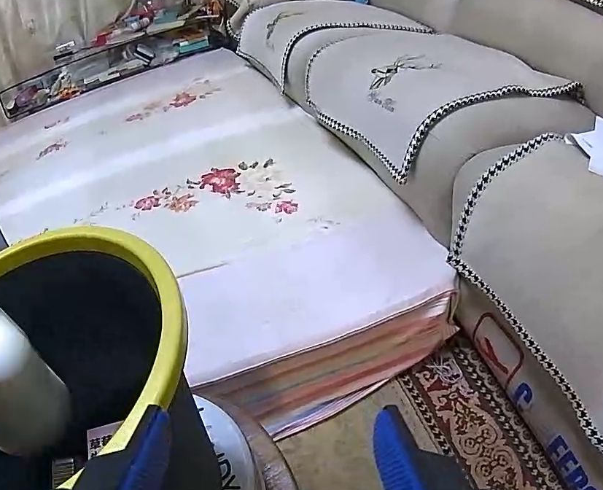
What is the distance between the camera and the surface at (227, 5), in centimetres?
197.3 centimetres
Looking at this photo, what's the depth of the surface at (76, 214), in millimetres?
1207 millimetres
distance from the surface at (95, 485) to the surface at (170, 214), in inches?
43.9 inches
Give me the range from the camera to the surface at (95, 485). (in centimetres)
7.4 centimetres
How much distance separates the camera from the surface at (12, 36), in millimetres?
2086 millimetres
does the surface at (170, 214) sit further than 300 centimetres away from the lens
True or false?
false
